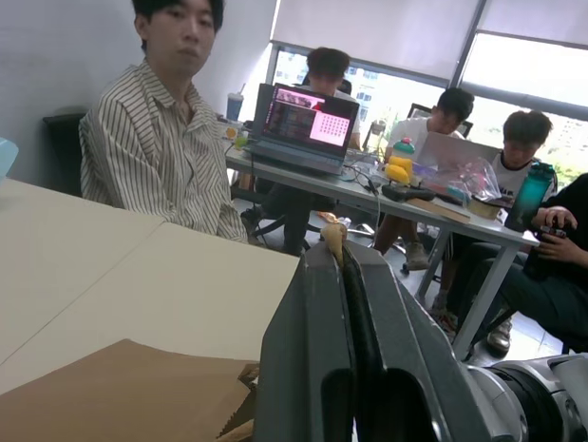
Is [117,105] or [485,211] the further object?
[485,211]

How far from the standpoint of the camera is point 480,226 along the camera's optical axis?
3.484 ft

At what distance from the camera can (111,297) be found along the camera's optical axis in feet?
1.461

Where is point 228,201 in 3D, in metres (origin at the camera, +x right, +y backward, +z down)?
(-0.181, -1.037, -0.052)

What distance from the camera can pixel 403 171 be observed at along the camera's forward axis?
3.776 ft

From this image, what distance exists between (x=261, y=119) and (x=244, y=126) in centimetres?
10.5

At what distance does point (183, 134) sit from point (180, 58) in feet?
0.560

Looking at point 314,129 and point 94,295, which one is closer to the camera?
point 94,295

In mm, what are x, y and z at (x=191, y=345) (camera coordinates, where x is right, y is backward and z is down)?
(-108, -392, 132)

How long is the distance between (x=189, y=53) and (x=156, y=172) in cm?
27.2

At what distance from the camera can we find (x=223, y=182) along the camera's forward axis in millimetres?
1025

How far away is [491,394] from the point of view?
0.773ft

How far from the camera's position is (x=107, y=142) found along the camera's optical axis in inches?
30.03

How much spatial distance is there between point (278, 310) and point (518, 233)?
1222mm

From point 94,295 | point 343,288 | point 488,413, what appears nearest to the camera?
point 343,288

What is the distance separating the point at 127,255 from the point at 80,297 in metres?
0.112

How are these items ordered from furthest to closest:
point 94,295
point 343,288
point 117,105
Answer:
point 117,105 → point 94,295 → point 343,288

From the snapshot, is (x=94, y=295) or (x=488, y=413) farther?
(x=94, y=295)

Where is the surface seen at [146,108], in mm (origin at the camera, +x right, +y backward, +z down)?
(-324, -824, -247)

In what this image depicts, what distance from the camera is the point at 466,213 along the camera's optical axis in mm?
1157

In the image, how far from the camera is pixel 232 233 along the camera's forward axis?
1041mm

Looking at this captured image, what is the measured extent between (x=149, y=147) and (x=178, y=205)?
0.531ft

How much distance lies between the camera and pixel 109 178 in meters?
0.789
